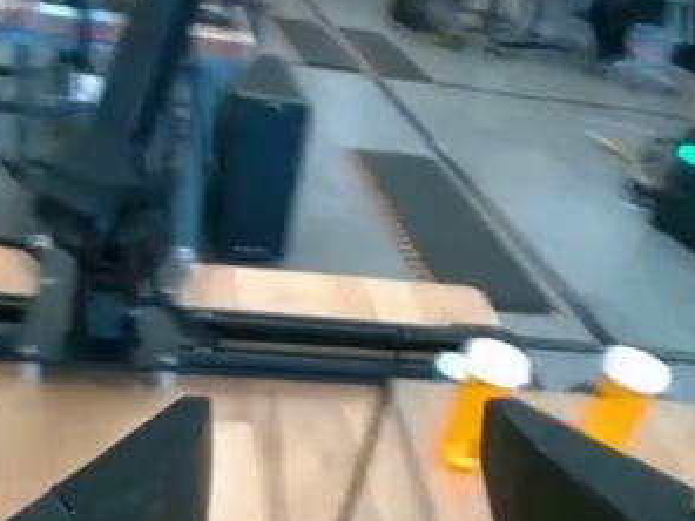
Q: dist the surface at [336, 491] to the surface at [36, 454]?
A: 21.5 centimeters
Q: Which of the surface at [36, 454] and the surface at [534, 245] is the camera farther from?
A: The surface at [534, 245]
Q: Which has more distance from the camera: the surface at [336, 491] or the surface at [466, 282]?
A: The surface at [466, 282]
